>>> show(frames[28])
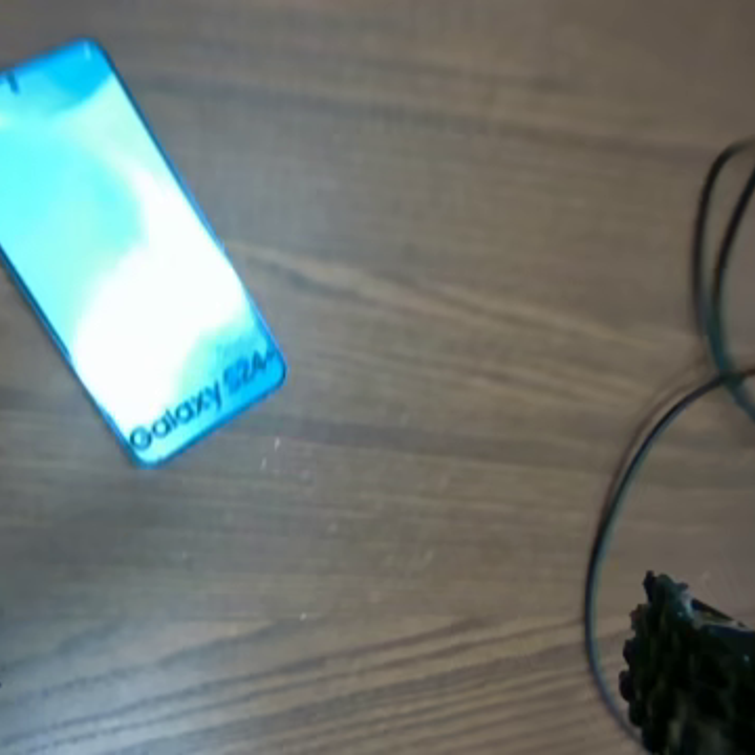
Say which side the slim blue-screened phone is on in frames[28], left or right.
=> left
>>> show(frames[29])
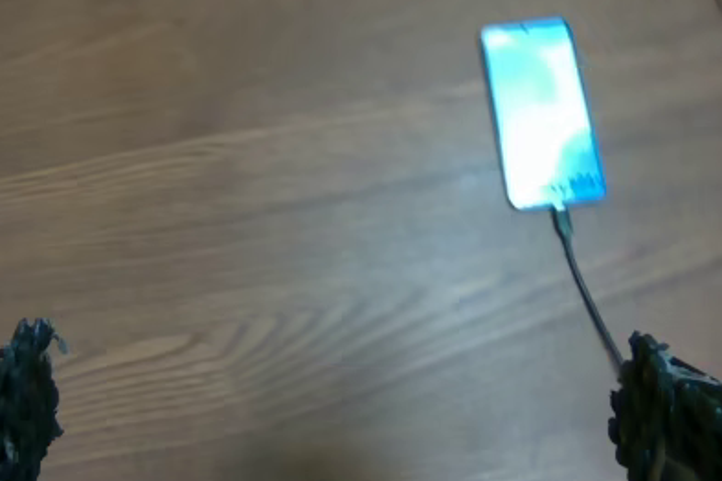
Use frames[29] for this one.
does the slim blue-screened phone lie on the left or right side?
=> right
